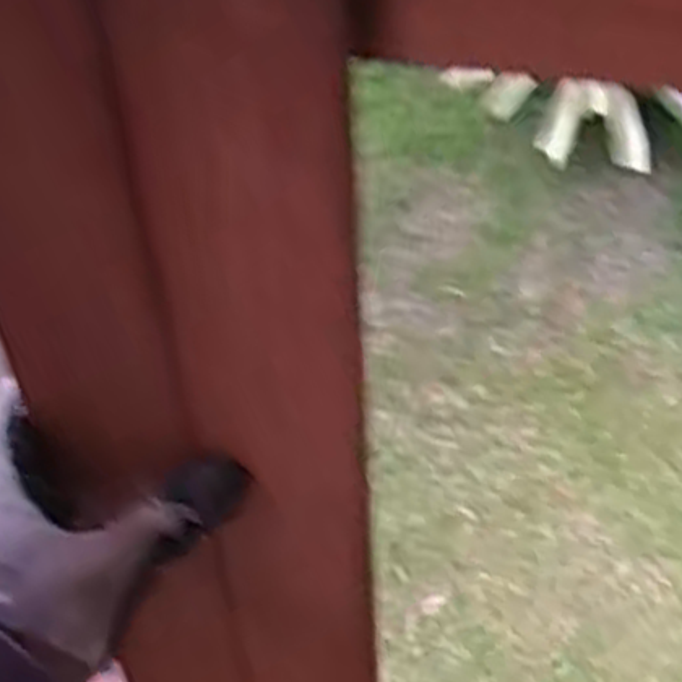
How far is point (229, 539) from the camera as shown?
49.0 centimetres

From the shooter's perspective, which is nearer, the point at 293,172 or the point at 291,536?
the point at 293,172

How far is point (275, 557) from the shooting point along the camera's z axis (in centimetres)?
49.4

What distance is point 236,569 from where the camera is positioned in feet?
1.66

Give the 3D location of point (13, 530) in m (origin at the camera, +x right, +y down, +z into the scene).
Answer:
(-0.119, 0.069, 0.450)

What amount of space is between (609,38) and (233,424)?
20.0cm

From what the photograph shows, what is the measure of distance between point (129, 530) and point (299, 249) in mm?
136

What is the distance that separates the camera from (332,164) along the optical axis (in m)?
0.37

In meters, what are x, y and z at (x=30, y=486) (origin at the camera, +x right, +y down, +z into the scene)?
(-0.114, 0.053, 0.453)

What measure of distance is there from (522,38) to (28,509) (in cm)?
25.0

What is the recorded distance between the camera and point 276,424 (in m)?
0.44

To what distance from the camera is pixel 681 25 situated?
30.9 cm

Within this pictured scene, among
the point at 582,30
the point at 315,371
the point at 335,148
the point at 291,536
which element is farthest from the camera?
the point at 291,536

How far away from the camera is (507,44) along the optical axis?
31.9cm

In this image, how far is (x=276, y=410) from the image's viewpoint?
0.44 meters

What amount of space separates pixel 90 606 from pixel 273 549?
7.9 cm

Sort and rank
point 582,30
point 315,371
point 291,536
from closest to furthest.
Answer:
point 582,30
point 315,371
point 291,536

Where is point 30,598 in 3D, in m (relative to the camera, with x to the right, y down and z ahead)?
(-0.111, 0.092, 0.438)

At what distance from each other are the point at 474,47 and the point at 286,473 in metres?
0.19

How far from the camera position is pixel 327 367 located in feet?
1.40

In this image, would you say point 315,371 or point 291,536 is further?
point 291,536

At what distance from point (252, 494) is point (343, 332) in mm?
89
